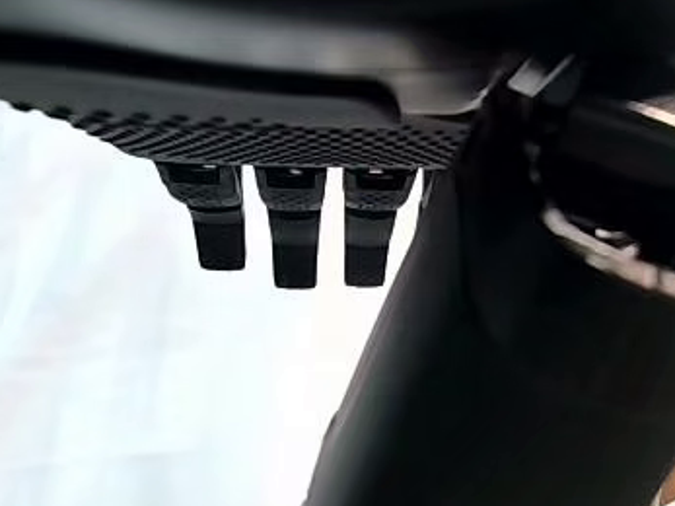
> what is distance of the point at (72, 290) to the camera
~30.2cm
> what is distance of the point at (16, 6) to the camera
~5.3cm
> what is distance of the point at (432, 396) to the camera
~6.9cm
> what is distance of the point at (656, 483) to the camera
~6.8cm
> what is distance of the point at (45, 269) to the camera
~31.1cm
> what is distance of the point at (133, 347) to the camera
~28.1cm
